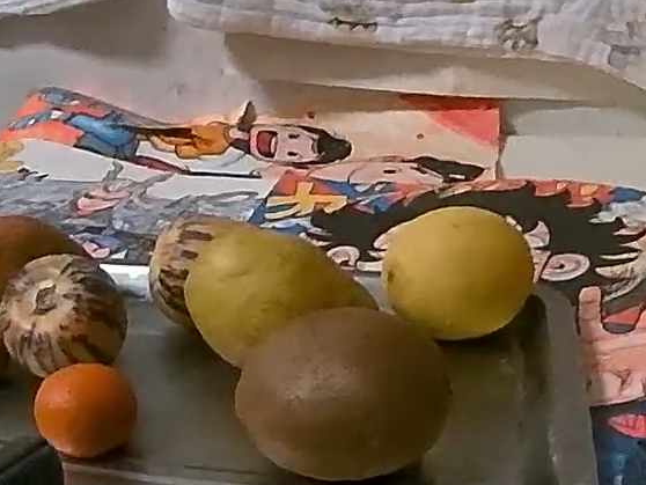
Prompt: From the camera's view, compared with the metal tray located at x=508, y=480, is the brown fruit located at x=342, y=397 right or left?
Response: left

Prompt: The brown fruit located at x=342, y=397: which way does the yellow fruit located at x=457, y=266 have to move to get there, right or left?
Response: left

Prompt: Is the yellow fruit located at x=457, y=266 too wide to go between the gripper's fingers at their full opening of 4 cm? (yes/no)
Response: yes

